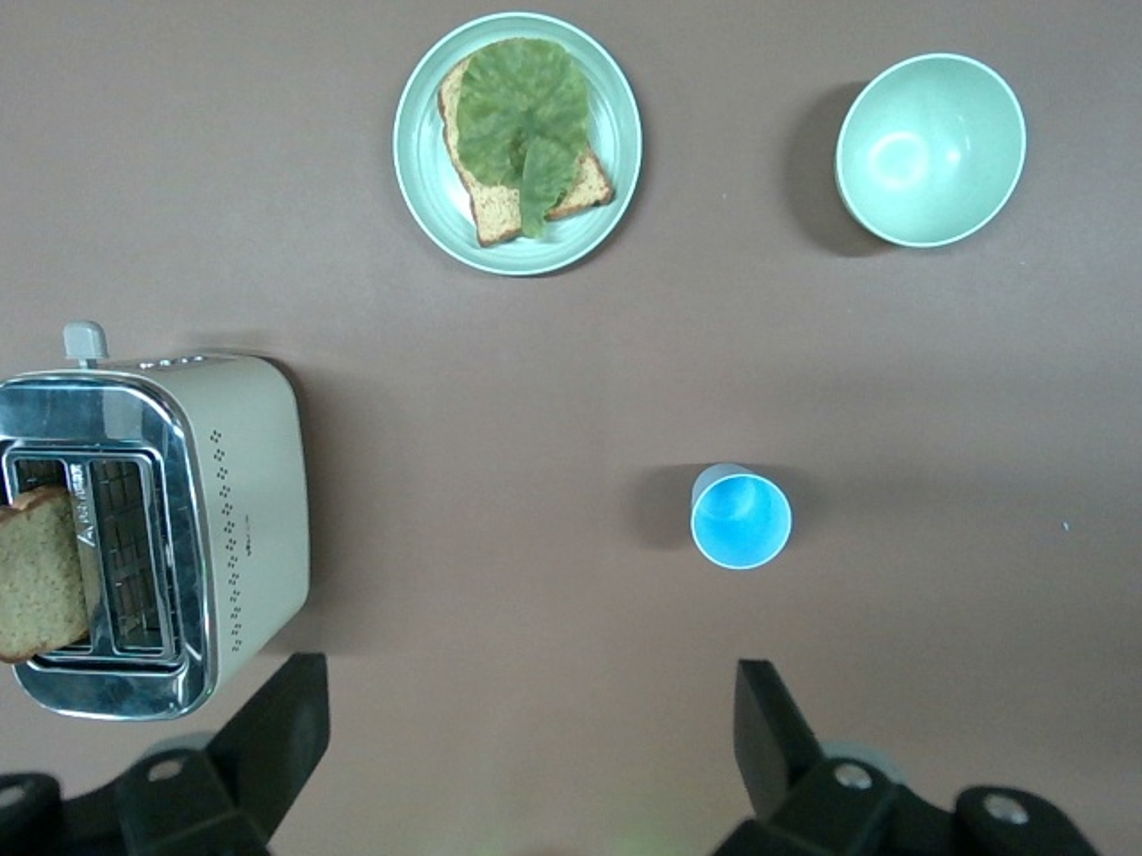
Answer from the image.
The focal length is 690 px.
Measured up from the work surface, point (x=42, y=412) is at 17.5 cm.
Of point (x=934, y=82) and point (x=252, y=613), point (x=252, y=613) is higher.
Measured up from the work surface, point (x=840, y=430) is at 0.0 cm.
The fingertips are 45.3 cm off the work surface.
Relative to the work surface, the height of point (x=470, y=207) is 1.5 cm.
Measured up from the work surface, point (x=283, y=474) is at 5.9 cm.
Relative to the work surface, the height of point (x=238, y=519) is 13.2 cm.
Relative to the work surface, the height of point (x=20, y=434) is 17.7 cm.
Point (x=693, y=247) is 0.0 cm above the work surface.
